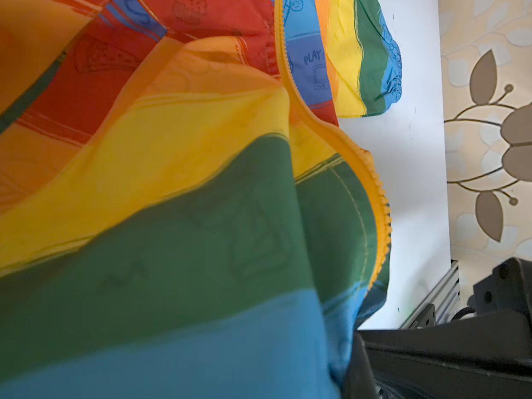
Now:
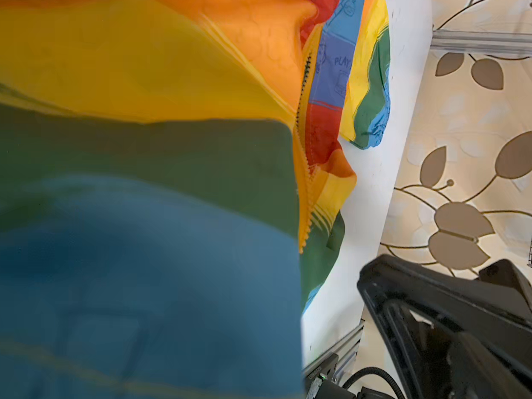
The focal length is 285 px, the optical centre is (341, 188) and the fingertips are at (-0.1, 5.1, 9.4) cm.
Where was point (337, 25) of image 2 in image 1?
[291, 28]
